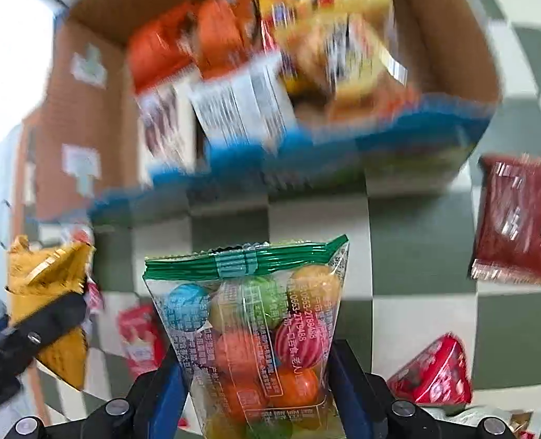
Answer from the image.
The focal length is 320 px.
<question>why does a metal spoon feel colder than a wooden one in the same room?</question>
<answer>metal conducts heat away from your hand faster than wood does.</answer>
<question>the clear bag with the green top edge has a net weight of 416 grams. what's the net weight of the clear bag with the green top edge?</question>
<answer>its net weight is 416 grams.</answer>
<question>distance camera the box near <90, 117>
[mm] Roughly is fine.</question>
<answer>312 mm.</answer>
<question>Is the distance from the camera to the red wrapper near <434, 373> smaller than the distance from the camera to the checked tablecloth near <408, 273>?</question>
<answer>Yes.</answer>
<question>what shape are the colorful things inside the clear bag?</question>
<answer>they look round, like little balls.</answer>
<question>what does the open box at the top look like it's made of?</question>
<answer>cardboard</answer>
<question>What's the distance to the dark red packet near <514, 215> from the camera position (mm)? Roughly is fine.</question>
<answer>190 mm.</answer>
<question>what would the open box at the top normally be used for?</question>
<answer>holding or carrying things</answer>
